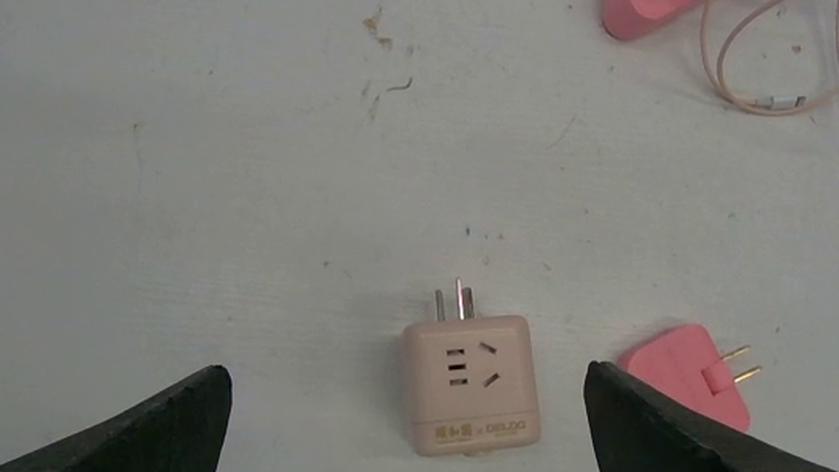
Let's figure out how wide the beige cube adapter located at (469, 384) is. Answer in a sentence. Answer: It measures about 0.057 m.
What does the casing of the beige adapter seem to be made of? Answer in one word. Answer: Plastic
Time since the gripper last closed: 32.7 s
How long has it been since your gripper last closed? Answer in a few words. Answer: 32.7 s
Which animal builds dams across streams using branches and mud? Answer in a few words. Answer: The beaver
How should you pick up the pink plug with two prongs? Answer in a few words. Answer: Grip its body, not the prongs.
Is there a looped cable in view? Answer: Yes, a looped cable is in view.
